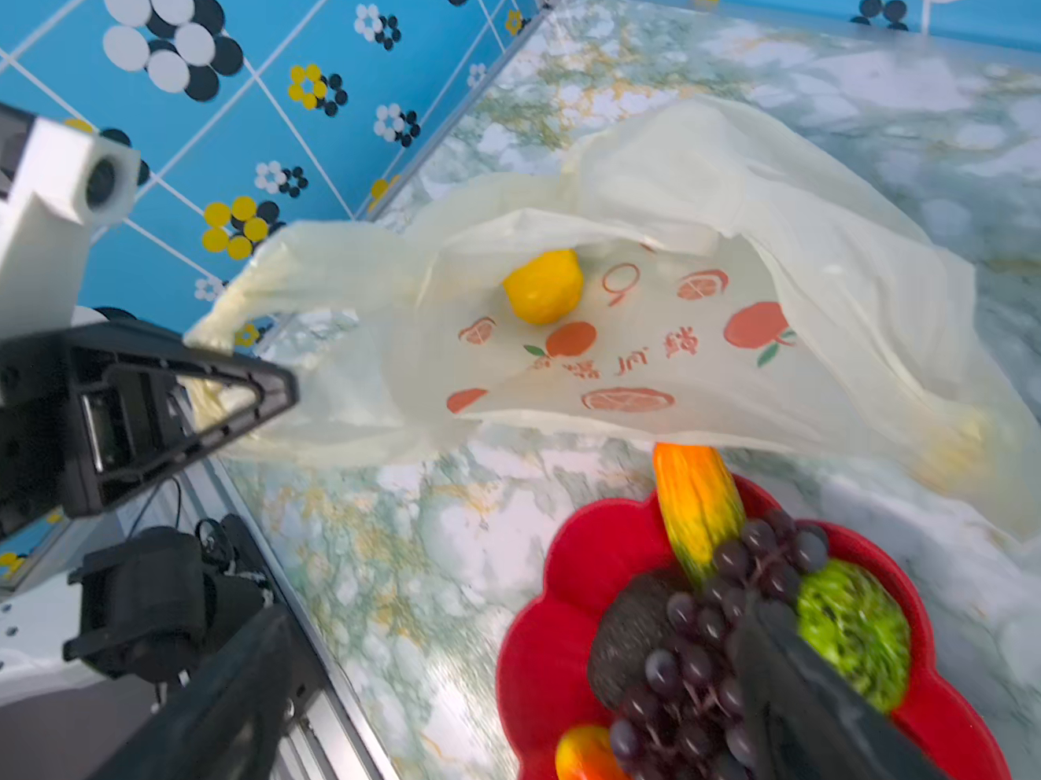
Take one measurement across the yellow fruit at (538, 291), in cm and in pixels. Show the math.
Real span ≈ 6.8 cm
Edge pixels: (510, 303), (582, 274)
Span in pixels = √((582 − 510)² + (303 − 274)²) = 78 px
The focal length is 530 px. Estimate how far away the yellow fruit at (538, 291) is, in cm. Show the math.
Depth = focal length × real span ÷ span in pixels = 530 × 6.8 ÷ 78 = 46.2 cm
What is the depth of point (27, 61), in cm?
44.9
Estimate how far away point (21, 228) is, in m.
0.19
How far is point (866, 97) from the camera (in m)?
0.47
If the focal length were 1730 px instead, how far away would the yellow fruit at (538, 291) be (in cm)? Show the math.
Depth = focal length × real span ÷ span in pixels = 1730 × 6.8 ÷ 78 = 150.8 cm
